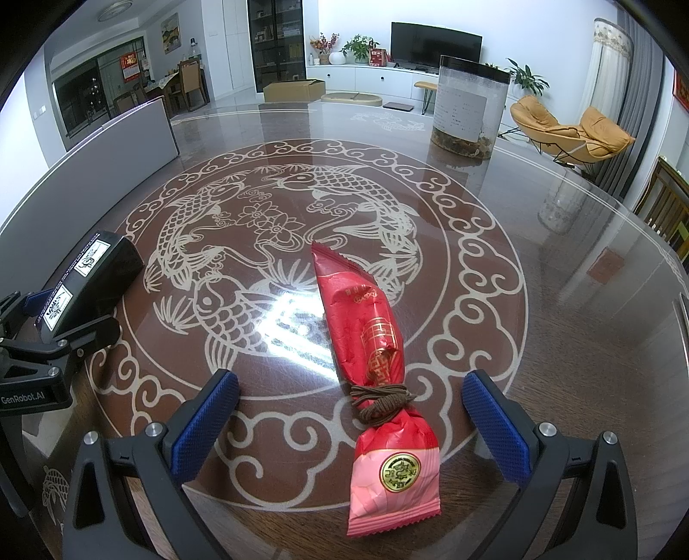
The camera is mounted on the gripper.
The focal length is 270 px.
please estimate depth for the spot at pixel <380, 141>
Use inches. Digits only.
9.7
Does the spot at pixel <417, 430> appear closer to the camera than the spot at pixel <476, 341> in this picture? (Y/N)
Y.
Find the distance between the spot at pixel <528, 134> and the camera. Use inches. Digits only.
44.6
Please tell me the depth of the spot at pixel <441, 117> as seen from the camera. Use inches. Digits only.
8.7
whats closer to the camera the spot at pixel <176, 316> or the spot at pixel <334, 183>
spot at pixel <176, 316>
